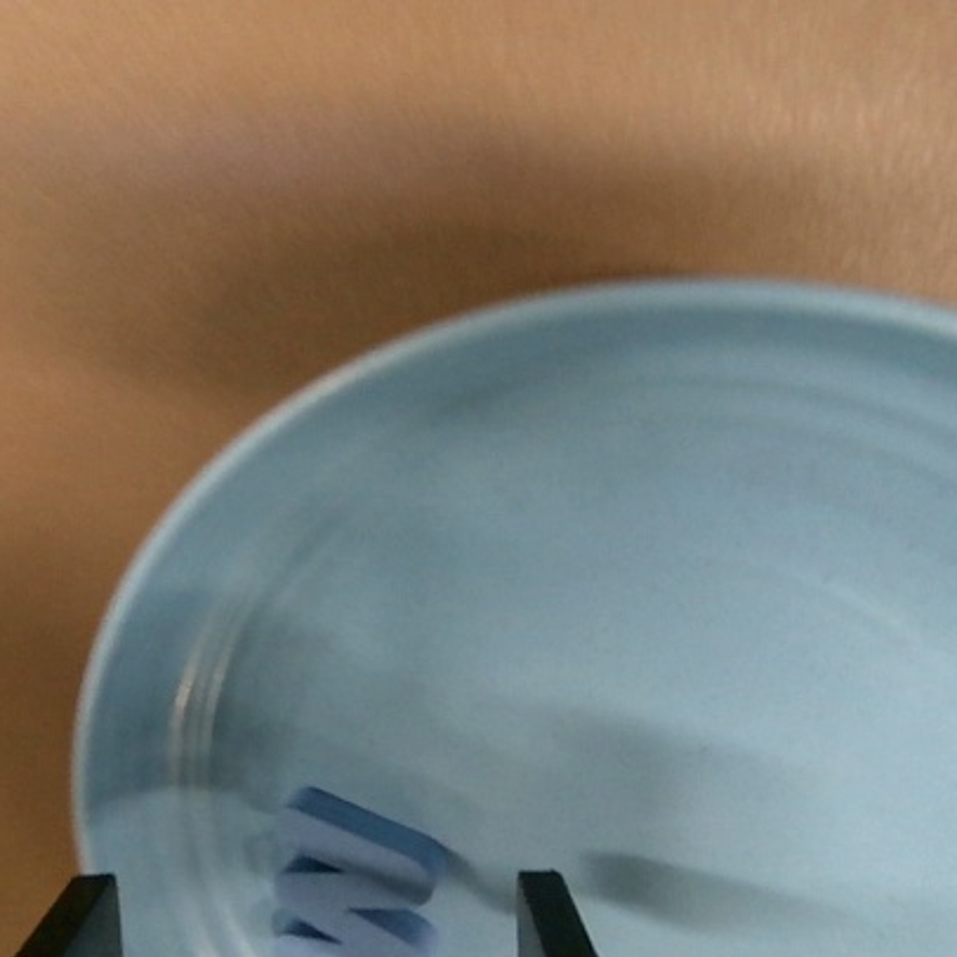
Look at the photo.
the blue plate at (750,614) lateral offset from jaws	0.067 m right
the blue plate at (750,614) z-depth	0.138 m
